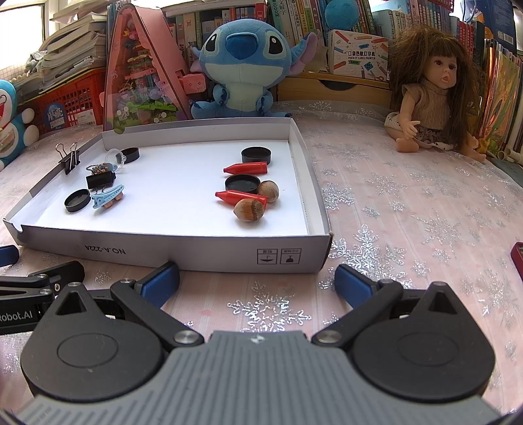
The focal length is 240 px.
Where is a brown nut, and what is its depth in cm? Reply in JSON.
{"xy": [249, 210], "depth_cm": 18.9}
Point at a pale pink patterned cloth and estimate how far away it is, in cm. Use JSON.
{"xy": [418, 219], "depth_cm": 19.9}
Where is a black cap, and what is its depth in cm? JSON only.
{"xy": [78, 198], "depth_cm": 22.2}
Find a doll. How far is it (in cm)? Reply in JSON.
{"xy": [433, 73], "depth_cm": 28.2}
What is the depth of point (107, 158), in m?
0.308
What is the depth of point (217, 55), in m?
0.315
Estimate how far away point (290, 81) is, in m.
0.423
